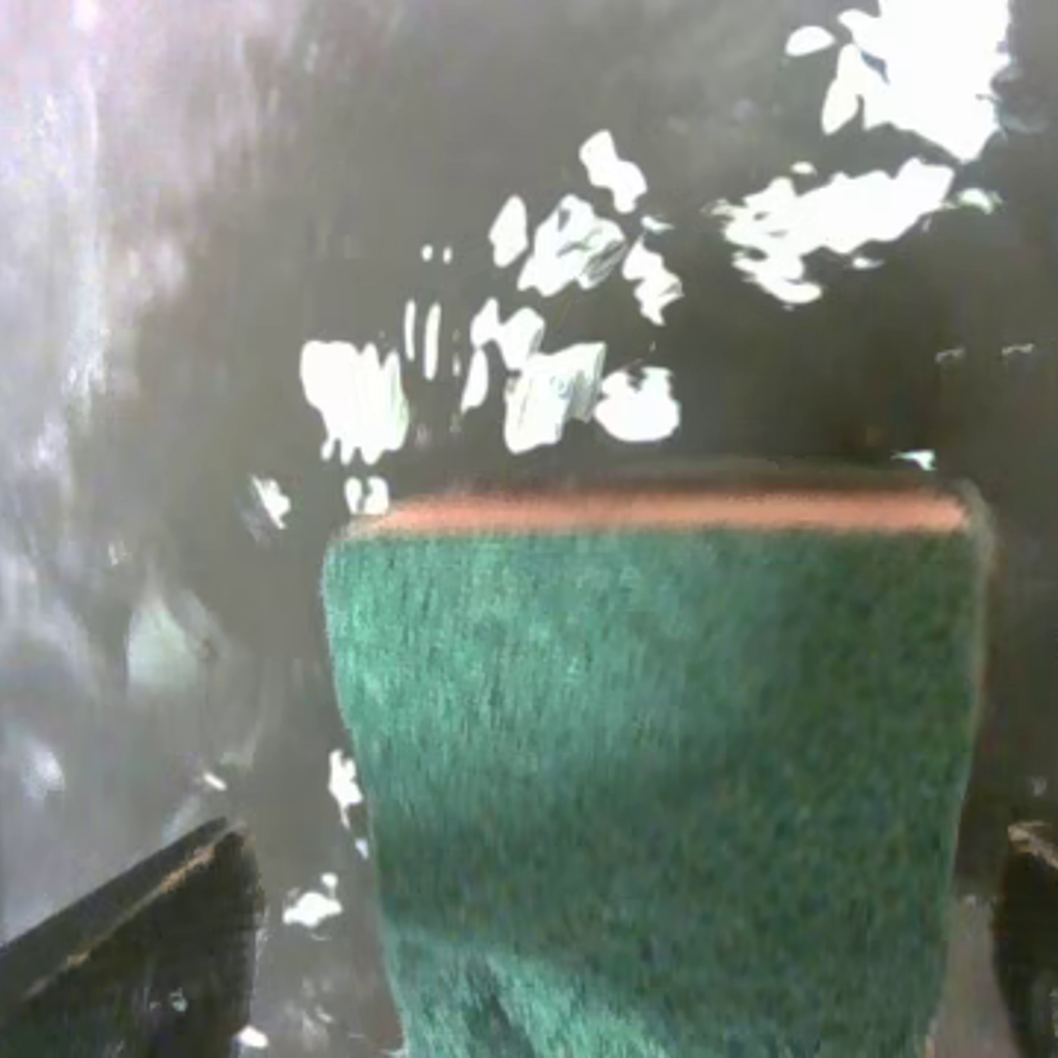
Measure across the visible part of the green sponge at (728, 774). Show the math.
Physical size ≈ 5.3 cm
Endpoints: (358, 778), (964, 772)
Size in pixels = √((964 − 358)² + (778 − 772)²) = 606 px
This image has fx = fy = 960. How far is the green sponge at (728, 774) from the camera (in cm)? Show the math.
Distance = focal length × physical size ÷ size in pixels = 960 × 5.3 ÷ 606 = 8.4 cm
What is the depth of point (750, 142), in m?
0.097
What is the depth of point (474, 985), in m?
0.087
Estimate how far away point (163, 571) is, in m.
0.116
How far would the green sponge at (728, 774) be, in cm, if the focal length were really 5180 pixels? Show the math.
Distance = focal length × physical size ÷ size in pixels = 5180 × 5.3 ÷ 606 = 45.3 cm
